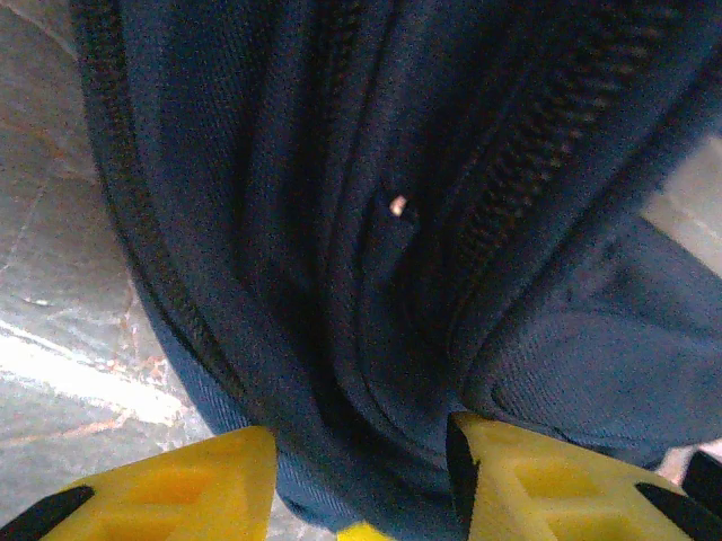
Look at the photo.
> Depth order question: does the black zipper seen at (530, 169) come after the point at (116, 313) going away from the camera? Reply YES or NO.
NO
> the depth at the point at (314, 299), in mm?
91 millimeters
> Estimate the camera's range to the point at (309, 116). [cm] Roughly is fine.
8 centimeters
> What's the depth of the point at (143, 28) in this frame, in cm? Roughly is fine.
7 centimeters
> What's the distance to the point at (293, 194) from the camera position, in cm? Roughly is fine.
8 centimeters
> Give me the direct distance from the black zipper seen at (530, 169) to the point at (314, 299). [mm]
48 millimeters
